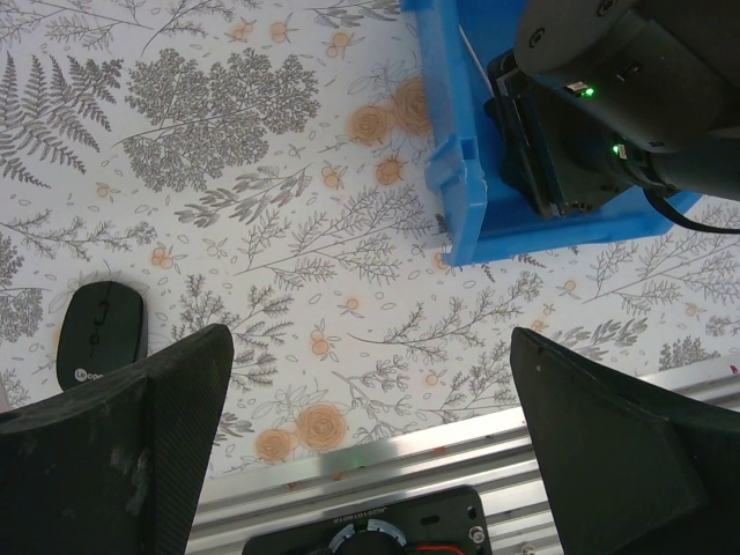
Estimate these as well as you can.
Of the floral table located at column 290, row 174 and the point at column 71, row 454, the camera is farther from the floral table located at column 290, row 174.
Of the point at column 368, row 29 and the point at column 679, row 206, the camera is farther from the point at column 368, row 29.
Of the black computer mouse located at column 102, row 333 and the point at column 526, row 467, the camera is farther from the point at column 526, row 467.
